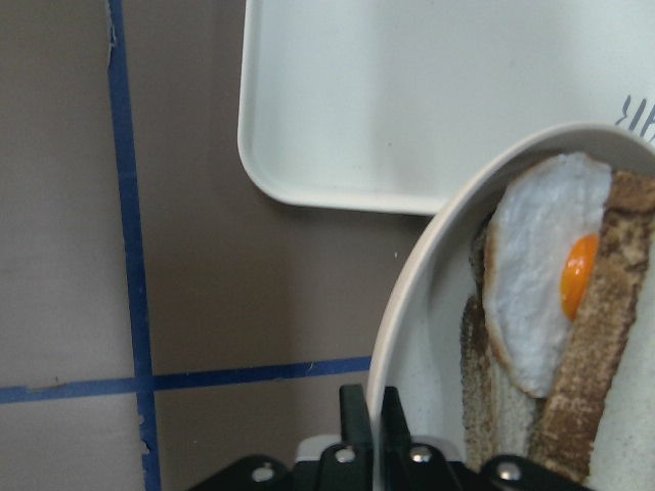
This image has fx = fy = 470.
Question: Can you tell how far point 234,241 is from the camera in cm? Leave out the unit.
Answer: 27.7

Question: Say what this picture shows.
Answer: A black gripper is at the rim of a pale bowl holding a fried egg and bread-like slices, next to a white tray on a grey-brown surface marked with blue tape.

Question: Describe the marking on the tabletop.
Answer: crossing lines of blue tape

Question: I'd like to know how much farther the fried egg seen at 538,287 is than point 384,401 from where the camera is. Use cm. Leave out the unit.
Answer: 2.5

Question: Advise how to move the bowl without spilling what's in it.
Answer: grip the rim firmly and keep it level

